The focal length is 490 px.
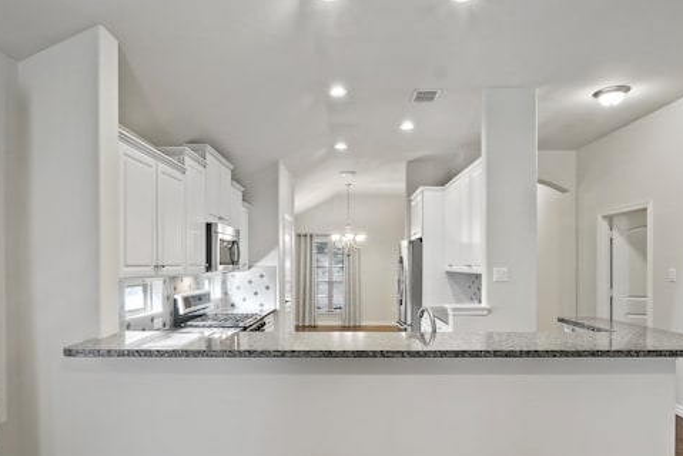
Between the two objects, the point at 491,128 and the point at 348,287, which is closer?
the point at 491,128

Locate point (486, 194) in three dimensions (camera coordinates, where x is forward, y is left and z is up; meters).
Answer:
(3.52, -1.05, 0.24)

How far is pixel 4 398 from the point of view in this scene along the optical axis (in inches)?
82.0

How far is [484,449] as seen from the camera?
6.66 ft

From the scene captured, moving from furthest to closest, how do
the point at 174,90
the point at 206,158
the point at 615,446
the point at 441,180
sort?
the point at 441,180, the point at 206,158, the point at 174,90, the point at 615,446

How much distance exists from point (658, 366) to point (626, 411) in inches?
9.1

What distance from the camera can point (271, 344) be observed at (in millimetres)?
2061

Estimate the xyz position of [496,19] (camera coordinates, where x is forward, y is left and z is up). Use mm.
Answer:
(2584, -805, 1075)

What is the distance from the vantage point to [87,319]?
7.05 feet

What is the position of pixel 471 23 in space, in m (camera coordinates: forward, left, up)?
(2.62, -0.68, 1.07)

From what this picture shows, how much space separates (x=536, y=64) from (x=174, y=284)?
3206mm

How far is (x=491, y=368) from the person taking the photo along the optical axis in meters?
2.04

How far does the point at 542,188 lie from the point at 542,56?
12.5ft

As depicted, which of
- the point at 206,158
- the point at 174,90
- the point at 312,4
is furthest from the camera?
the point at 206,158

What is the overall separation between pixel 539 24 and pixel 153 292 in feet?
10.2

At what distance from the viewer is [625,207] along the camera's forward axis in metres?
4.79

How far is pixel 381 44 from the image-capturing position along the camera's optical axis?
284 centimetres

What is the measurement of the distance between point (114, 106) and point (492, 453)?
2.29 m

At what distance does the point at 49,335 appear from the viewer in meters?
2.16

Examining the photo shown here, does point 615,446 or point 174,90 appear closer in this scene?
point 615,446

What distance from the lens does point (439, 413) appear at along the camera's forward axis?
2.04m

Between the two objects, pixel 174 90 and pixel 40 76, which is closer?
pixel 40 76

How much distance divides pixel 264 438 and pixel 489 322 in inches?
79.9
